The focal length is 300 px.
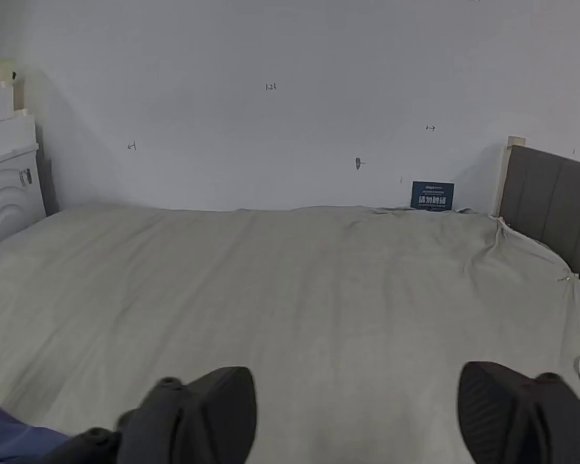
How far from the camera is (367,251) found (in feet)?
2.505

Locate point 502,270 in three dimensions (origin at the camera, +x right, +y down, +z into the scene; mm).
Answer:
(514, 96, 602)

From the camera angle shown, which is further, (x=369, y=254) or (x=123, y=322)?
(x=369, y=254)

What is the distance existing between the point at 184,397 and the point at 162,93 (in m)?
1.308

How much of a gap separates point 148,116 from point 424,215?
47.00 inches

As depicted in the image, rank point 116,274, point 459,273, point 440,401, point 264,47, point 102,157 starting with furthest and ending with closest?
point 102,157 > point 264,47 > point 116,274 > point 459,273 > point 440,401

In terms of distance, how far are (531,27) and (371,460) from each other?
58.67 inches

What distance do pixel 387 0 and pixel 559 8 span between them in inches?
31.40

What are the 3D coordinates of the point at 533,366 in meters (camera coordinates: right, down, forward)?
(0.378, 0.224, 0.337)

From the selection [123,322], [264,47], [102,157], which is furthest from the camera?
[102,157]

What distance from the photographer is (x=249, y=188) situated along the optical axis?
1.204 meters

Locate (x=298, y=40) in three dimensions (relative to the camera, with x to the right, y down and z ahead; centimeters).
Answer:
(-0.1, -69.8, 96.9)

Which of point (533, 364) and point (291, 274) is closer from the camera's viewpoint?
point (533, 364)

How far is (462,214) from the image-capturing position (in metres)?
0.982

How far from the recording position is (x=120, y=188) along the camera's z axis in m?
1.301

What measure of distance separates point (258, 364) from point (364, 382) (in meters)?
0.163

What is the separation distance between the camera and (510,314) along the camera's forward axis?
1.505ft

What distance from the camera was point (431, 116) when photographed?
3.249ft

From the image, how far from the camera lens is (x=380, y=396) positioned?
36.4 cm

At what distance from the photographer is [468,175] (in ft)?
3.427

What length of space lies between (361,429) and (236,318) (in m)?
0.302

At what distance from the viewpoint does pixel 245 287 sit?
0.638 m

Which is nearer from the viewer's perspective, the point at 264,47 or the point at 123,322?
the point at 123,322
